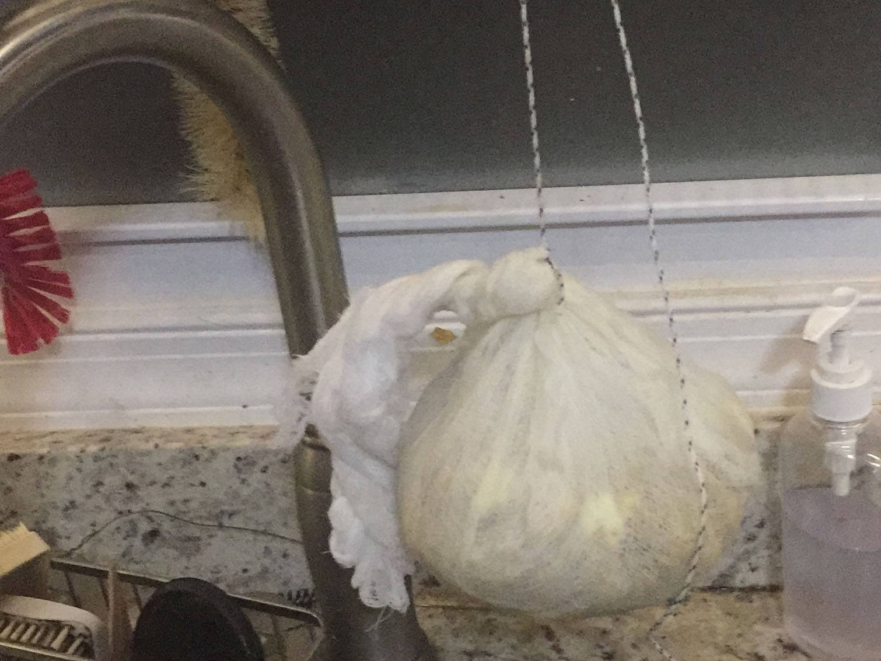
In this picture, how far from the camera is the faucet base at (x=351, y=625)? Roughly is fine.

31 inches.

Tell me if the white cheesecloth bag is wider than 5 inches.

Yep.

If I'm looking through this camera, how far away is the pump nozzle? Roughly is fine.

29 inches.

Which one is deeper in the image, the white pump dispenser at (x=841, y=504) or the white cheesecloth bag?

The white pump dispenser.

